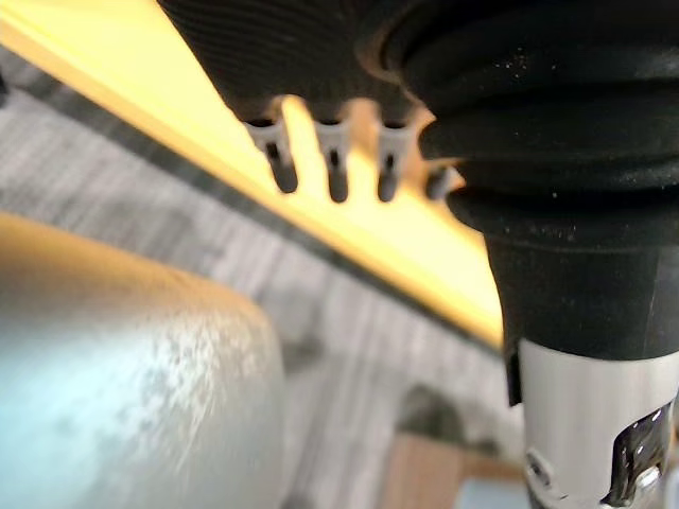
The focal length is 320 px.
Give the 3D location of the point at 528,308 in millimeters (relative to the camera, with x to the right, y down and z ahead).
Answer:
(34, 8, 61)

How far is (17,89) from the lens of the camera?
0.435m

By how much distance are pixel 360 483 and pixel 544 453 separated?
2.055 feet

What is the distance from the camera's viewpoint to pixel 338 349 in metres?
0.630

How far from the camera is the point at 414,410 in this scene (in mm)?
697

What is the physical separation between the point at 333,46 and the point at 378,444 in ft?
2.252

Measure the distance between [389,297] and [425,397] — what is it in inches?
9.28

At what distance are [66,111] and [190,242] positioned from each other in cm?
24.8

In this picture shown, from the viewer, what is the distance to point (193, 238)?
0.528 metres

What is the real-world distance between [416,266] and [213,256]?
0.339 m

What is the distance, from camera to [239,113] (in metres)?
0.085

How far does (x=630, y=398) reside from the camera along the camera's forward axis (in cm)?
5.5

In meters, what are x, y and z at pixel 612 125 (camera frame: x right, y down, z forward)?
(0.033, -0.018, 0.041)

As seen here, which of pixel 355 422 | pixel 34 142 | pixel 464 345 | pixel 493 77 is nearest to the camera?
pixel 493 77

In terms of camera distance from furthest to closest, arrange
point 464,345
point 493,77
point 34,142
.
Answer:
point 464,345
point 34,142
point 493,77

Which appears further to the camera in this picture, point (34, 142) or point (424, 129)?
point (34, 142)

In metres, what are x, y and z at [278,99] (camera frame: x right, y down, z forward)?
(-0.018, -0.041, 0.079)

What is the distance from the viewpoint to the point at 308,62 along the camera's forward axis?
6.5cm

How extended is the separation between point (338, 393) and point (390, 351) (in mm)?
156

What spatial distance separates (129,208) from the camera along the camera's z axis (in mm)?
487

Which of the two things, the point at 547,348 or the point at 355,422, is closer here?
the point at 547,348

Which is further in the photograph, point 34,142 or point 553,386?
point 34,142

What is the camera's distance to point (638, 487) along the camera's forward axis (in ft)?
0.195
